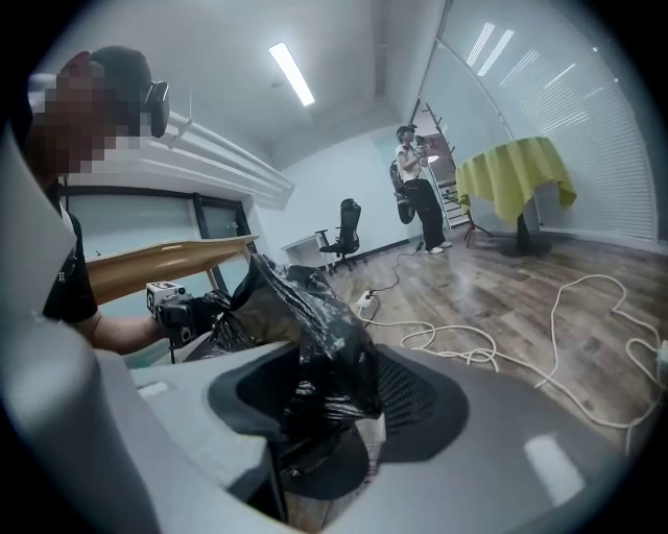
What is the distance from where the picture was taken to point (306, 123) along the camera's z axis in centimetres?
288.5

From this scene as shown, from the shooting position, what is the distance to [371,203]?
3.109 meters

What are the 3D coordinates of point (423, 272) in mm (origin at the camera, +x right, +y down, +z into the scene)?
(755, 59, 1244)

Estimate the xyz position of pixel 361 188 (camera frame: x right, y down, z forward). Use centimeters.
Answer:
(55.8, -163.9, 308.5)

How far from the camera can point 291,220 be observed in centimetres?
347.8

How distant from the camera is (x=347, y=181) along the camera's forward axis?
3.117m

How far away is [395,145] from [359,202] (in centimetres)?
152.7

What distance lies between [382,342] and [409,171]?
189.1 centimetres

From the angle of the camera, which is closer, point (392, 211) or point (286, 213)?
point (392, 211)

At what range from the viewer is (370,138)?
284.0cm

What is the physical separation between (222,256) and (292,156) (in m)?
3.311

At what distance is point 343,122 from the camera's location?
112.70 inches

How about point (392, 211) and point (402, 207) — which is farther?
point (392, 211)

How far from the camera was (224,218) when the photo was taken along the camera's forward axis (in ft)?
7.579

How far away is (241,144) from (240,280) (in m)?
2.634

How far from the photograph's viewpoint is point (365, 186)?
10.041 feet

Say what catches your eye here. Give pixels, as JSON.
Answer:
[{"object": "bag", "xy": [312, 335]}]

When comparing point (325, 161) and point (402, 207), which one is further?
point (325, 161)
